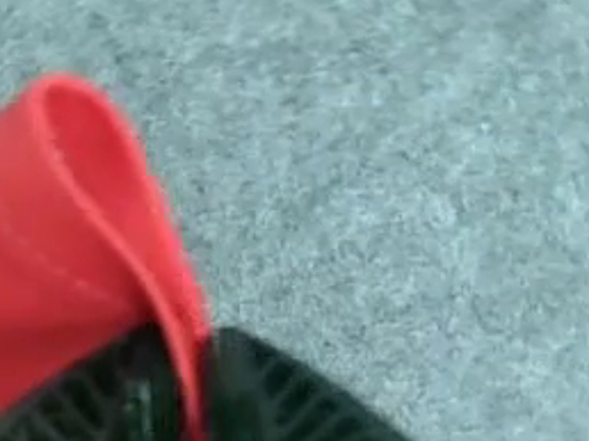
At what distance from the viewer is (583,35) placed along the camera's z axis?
20.8 cm

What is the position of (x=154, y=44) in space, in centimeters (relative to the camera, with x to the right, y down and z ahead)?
(-3.0, -3.8, 22.0)

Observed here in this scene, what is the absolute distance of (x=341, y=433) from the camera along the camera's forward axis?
0.11m

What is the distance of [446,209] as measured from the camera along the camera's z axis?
0.21 meters

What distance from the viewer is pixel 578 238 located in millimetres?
209

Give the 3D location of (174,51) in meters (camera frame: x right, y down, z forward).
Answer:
(-0.026, -0.036, 0.219)

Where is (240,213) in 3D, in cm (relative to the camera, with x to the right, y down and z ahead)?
(-1.1, -0.1, 21.8)

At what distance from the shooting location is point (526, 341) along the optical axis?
0.692 ft

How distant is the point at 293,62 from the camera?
0.708ft

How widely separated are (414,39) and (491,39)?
0.051 feet

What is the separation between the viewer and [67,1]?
222mm

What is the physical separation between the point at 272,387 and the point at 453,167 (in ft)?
0.34

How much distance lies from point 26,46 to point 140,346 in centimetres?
12.0

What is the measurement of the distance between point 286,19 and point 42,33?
54 millimetres

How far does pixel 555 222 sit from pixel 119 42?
9.9cm

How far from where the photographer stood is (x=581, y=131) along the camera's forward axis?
20.8 cm

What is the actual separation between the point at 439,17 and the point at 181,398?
0.384 ft

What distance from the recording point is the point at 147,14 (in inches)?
8.66
